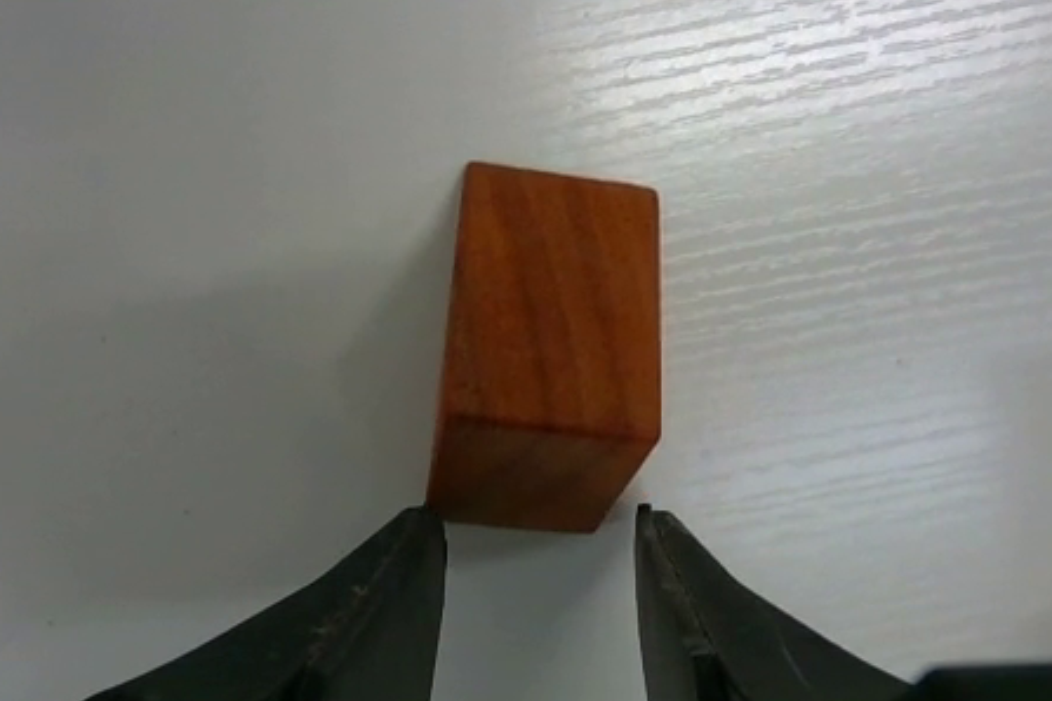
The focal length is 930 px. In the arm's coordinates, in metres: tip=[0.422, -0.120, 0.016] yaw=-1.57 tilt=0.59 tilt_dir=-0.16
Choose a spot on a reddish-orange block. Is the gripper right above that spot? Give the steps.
Reddish-orange block: at (549, 415)
Where the gripper would land: (533, 528)
Gap right in the image ≈ 0.001 m
Gap up in the image ≈ 0.025 m
Image right, in the arm's axes = (cos(yaw), sin(yaw)) = (cos(-1.57), sin(-1.57)) = (0.001, -1.000)
Image up, in the arm's axes = (-sin(yaw), cos(yaw)) = (1.000, 0.001)
Move = gap right · image right + gap up · image up = 0.001 · (0.001, -1.000) + 0.025 · (1.000, 0.001) = (0.025, -0.001) m
New position = tip + move = (0.422, -0.120) + (0.025, -0.001) = (0.447, -0.121) m
Length of the move = √(0.025² + (-0.001)²) = 0.025 m
Lined up (within 0.02 m)? 0.025 ≥ 0.02, so no
